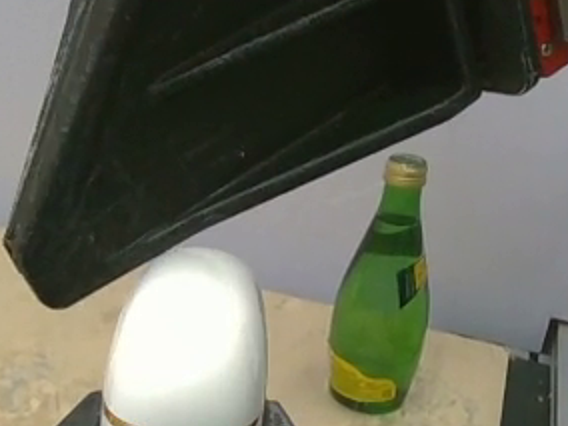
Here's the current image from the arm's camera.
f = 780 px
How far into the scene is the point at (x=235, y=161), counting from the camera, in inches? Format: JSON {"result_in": 5.1}
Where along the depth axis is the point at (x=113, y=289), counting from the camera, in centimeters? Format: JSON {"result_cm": 70.8}
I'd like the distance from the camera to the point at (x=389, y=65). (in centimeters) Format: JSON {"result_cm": 13.9}
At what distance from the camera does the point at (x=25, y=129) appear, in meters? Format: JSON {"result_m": 0.820}
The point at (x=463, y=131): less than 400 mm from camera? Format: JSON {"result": false}
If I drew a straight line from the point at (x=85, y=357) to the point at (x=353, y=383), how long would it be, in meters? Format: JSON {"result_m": 0.211}
